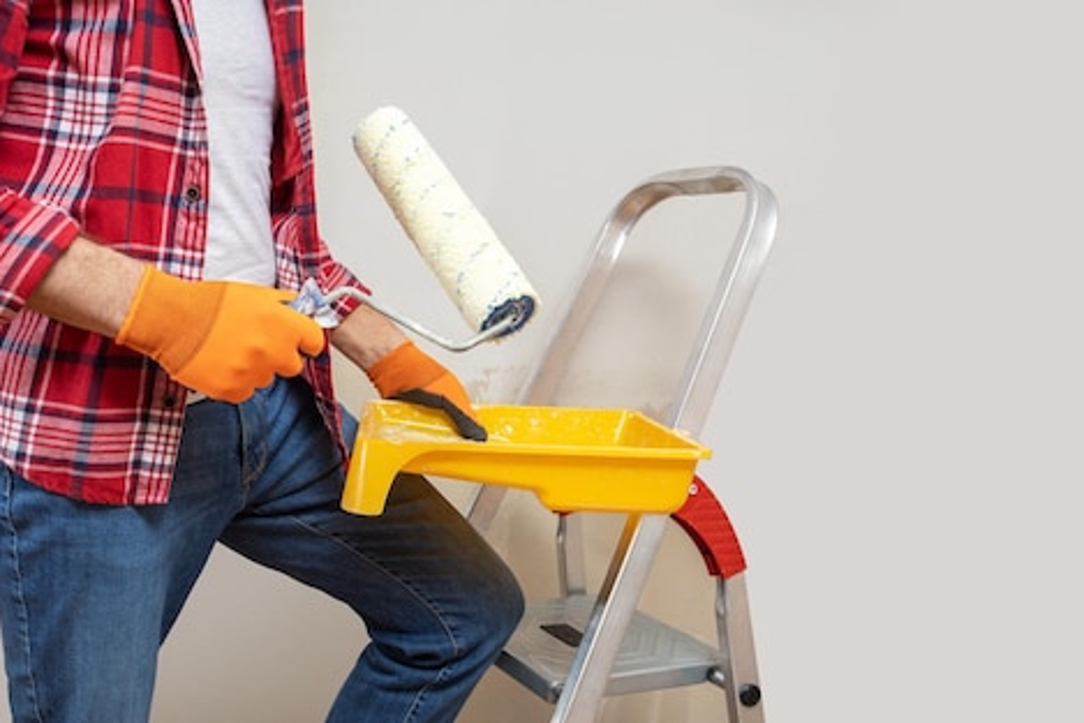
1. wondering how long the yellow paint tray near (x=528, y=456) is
33 cm
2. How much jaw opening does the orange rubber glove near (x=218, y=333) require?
10 cm
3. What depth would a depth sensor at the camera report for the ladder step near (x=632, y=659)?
213 cm
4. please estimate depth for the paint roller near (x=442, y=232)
179 cm
